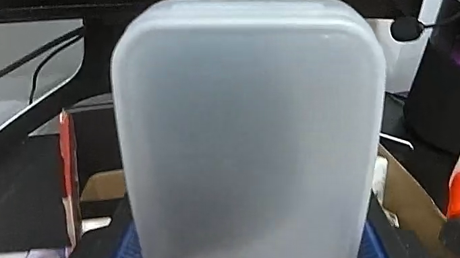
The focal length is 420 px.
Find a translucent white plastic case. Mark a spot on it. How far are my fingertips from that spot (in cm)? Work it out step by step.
Where the fingertips would meet: at (249, 193), depth ~ 13.1 cm
Translucent white plastic case: at (246, 162), depth ~ 8.6 cm
Ahead = object depth - fingertip depth = 8.6 - 13.1 = -4.5 cm
Right of the fingertips ~ -0.1 cm
Down from the fingertips ~ -1.9 cm
Total distance = sqrt(ahead**2 + right**2 + down**2) = sqrt((-4.5)**2 + (-0.1)**2 + (-1.9)**2) = 4.9 cm
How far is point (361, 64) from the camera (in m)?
0.078
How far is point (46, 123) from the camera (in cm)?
44.1
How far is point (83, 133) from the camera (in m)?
0.310
